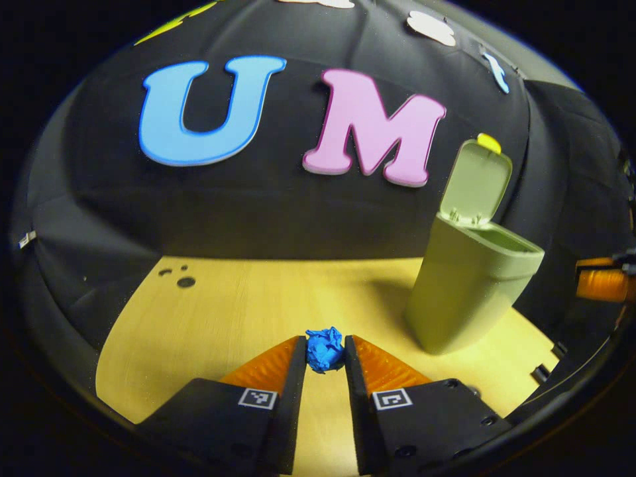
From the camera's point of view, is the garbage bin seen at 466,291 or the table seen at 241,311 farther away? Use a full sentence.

In this photo, of the table seen at 241,311 and the garbage bin seen at 466,291, the more distant one is the table.

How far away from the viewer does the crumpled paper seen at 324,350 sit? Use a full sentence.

Along the camera's viewing axis, the crumpled paper seen at 324,350 is 0.115 meters out.

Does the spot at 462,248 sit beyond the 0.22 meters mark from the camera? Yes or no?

yes

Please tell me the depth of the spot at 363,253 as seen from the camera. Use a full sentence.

The estimated depth of the spot at 363,253 from the camera is 0.667 meters.

